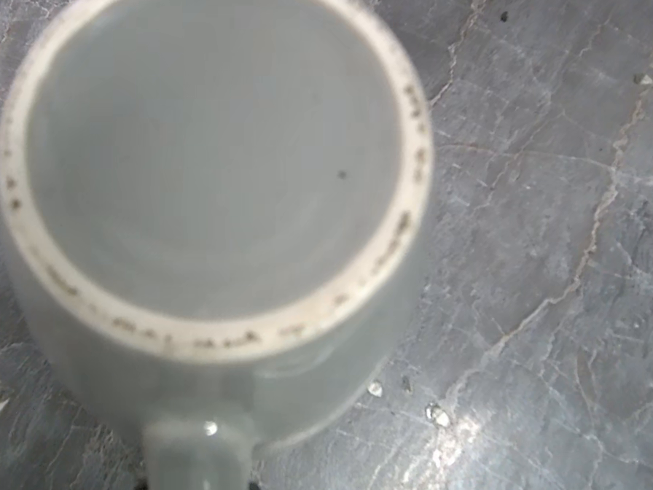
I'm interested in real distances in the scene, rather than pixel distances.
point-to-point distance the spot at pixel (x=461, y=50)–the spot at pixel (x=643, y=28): 7.8 centimeters
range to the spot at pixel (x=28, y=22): 16.6 centimeters
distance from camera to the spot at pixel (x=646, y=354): 18.8 centimeters
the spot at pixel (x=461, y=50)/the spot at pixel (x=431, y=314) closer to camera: The spot at pixel (x=431, y=314)
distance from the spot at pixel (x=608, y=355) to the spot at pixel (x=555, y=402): 2.4 centimeters
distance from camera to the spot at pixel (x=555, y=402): 17.5 centimeters
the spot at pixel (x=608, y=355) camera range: 18.4 centimeters
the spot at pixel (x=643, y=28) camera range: 23.5 centimeters
